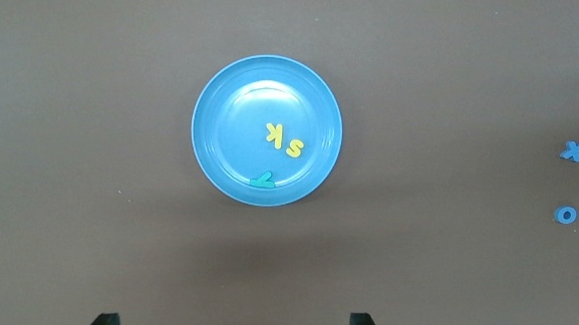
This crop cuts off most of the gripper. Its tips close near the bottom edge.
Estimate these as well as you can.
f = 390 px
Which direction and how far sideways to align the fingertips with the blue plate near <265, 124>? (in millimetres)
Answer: 16 mm to the right.
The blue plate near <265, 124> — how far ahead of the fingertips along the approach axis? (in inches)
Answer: 14.5 in.
